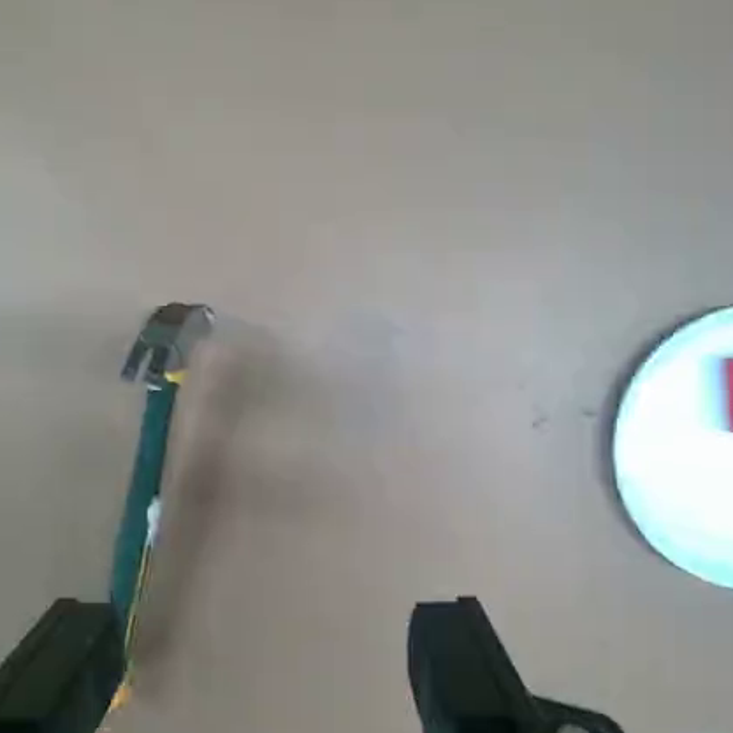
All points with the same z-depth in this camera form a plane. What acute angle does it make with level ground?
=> roughly 0°
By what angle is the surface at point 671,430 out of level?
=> roughly 5°
